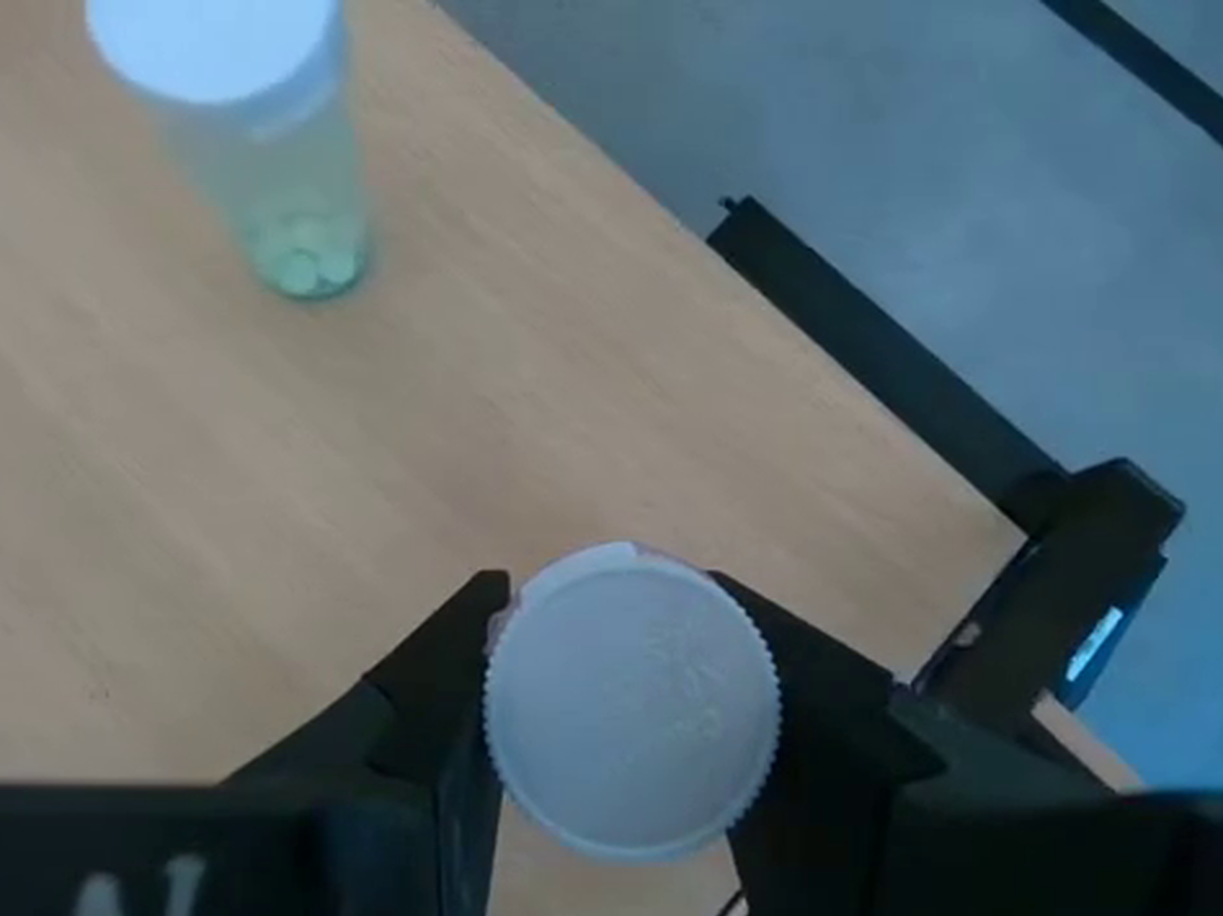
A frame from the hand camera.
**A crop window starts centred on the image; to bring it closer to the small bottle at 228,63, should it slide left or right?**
left

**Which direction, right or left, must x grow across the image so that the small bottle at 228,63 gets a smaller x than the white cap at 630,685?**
right

